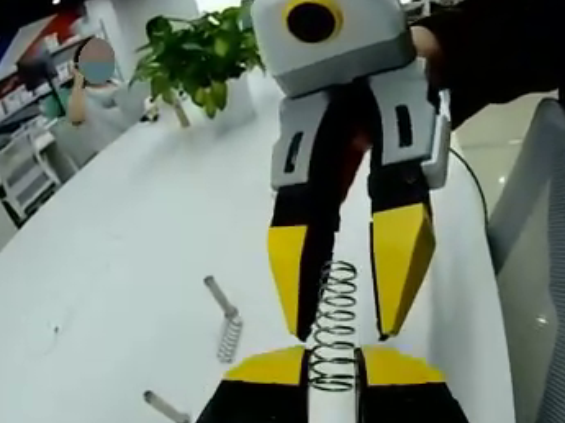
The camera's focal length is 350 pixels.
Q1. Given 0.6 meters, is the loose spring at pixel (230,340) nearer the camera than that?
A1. yes

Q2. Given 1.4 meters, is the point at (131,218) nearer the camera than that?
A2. yes

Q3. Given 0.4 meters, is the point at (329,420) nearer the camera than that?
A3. yes

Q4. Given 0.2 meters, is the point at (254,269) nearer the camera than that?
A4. no

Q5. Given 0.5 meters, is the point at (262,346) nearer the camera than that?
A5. yes

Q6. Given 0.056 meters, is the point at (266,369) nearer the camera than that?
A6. no

